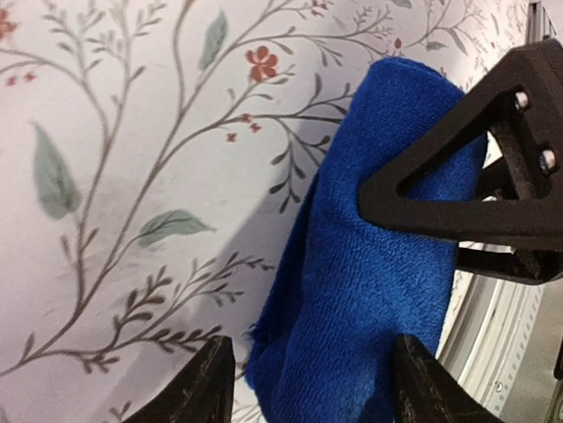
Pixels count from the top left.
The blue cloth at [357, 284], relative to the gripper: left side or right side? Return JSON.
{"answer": "right"}
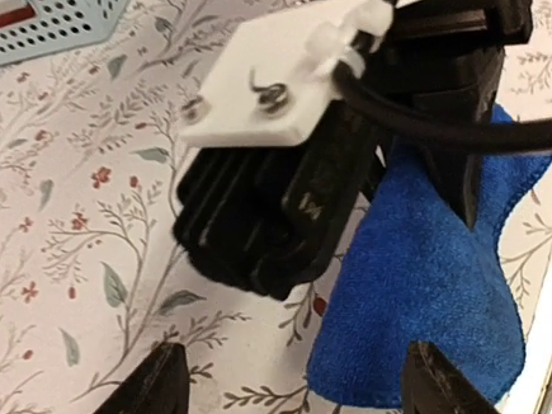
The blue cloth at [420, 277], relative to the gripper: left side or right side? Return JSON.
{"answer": "right"}
